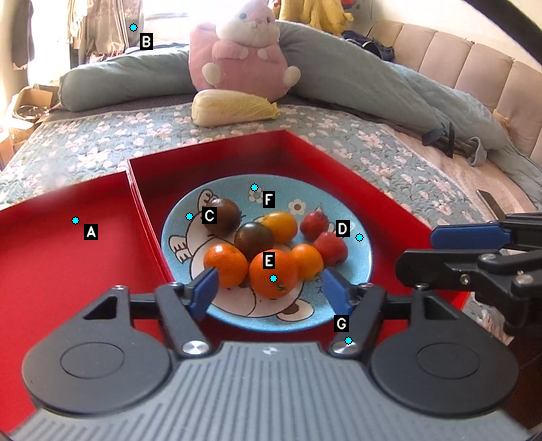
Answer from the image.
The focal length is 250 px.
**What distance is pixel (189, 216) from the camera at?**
Approximately 10.2 in

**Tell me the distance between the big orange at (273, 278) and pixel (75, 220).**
Approximately 9.8 in

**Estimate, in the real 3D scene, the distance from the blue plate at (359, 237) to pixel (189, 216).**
Approximately 7.1 in

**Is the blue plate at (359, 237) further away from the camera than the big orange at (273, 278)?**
Yes

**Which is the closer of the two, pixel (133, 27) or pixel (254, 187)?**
Pixel (254, 187)

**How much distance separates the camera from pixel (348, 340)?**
Approximately 2.4 in

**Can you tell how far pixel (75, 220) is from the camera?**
Approximately 9.5 in

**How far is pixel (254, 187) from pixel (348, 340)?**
Approximately 10.3 in

